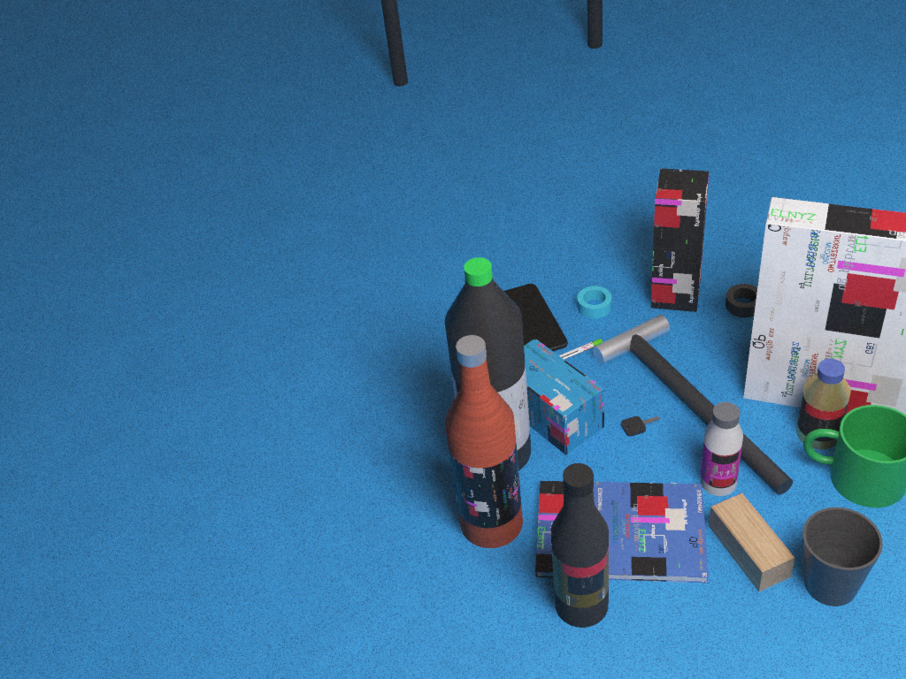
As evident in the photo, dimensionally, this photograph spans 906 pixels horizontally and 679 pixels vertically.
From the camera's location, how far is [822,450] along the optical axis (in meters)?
1.369

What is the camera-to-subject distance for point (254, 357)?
1586mm

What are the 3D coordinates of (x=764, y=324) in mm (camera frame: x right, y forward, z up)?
(379, 1344, 18)

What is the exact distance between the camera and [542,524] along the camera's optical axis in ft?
4.315

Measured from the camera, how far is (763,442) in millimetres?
1387

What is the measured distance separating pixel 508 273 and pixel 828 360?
518 mm

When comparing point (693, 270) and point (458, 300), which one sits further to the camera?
point (693, 270)

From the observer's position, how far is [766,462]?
133.2 cm

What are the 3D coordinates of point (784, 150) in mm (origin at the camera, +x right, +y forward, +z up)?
(545, 1819, 311)

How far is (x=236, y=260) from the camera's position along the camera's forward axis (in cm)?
175.0

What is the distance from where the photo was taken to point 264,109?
206.6 cm

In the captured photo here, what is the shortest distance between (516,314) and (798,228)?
1.076 feet

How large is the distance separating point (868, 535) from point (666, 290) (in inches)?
18.85

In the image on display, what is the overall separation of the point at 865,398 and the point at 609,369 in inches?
12.94

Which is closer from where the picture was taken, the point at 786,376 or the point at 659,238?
the point at 786,376

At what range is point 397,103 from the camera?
2.035m

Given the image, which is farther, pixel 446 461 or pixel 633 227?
pixel 633 227
